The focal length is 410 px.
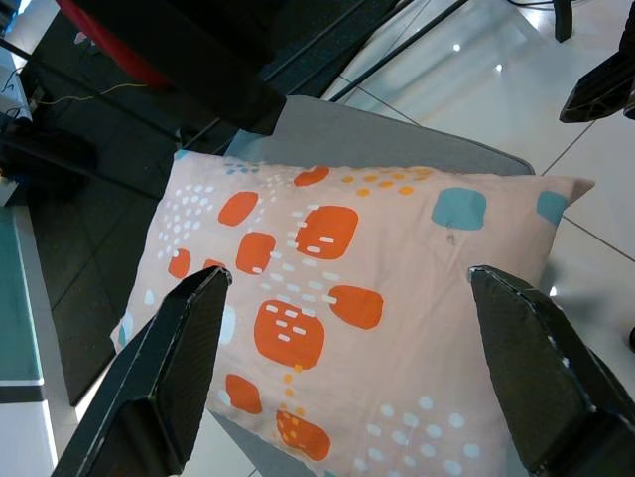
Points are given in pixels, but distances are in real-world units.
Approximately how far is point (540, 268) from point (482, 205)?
0.08m

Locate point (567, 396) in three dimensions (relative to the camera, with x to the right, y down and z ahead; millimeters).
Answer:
(45, 29, 72)

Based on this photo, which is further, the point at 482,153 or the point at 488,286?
the point at 482,153

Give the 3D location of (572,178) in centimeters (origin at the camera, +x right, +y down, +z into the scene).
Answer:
(26.3, -5.9, 41.6)

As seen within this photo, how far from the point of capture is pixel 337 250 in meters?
0.41

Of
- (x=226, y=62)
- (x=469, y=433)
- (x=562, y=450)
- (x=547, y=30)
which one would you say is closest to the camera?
(x=562, y=450)

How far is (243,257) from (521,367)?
0.41m

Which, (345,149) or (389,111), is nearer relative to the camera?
(345,149)

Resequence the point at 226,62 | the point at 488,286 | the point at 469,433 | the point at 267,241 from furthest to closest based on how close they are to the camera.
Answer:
the point at 226,62
the point at 267,241
the point at 469,433
the point at 488,286

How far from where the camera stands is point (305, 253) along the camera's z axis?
1.400ft

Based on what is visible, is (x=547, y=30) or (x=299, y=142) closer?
(x=299, y=142)

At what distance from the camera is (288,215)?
0.47 meters

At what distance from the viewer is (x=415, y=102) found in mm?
1096

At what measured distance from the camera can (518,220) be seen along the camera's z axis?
0.39 meters

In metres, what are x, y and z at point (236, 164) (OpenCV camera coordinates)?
(-0.121, -0.104, 0.595)

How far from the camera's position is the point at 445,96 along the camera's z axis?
104.9cm

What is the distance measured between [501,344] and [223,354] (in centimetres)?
39.3

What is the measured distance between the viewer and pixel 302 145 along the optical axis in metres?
0.70

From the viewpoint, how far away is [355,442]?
0.36m

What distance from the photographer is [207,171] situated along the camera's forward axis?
613 mm

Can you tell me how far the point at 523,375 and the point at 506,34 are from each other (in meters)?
1.15

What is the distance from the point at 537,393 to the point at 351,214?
35.0 centimetres

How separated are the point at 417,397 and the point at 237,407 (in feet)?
0.64
